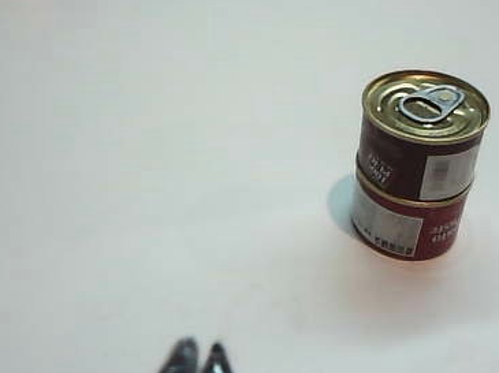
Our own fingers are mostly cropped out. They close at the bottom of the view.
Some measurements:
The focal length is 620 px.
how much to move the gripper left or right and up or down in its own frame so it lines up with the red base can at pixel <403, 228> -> Go 2.8 in right and 4.0 in down.
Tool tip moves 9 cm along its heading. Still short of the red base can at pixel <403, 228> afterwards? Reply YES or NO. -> YES
